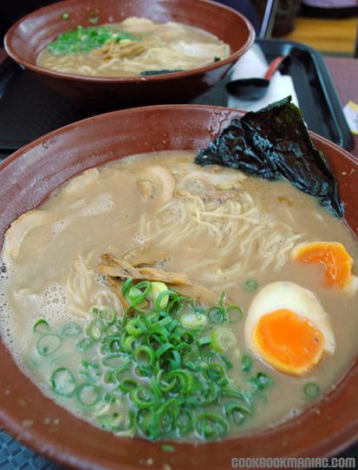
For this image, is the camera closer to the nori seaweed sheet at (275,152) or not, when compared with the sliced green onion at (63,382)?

no

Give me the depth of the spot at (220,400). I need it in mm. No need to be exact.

306 mm

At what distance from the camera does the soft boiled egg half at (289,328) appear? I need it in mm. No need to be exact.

321 mm

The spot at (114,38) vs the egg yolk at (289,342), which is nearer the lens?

the egg yolk at (289,342)

